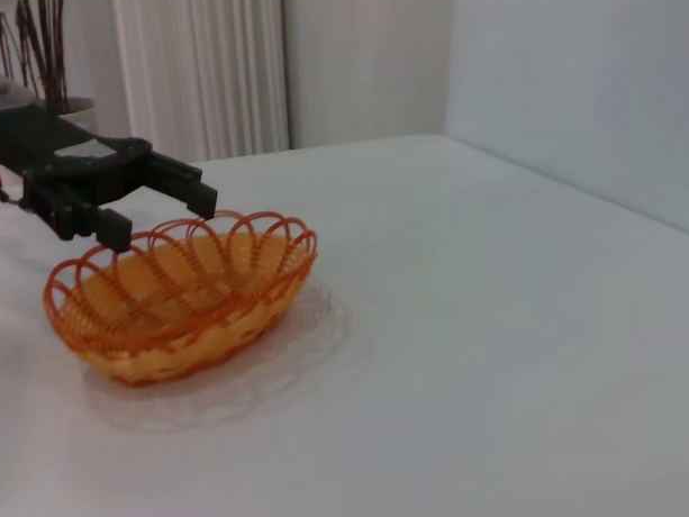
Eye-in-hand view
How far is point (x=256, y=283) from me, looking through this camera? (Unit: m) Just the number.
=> 0.455
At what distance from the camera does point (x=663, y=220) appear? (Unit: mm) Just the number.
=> 566
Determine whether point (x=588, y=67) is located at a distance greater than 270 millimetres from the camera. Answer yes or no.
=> Yes.
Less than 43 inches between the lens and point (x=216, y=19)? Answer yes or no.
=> No.
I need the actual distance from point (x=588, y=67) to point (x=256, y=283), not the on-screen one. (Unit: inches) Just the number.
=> 14.8
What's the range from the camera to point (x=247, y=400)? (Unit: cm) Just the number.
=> 34.9
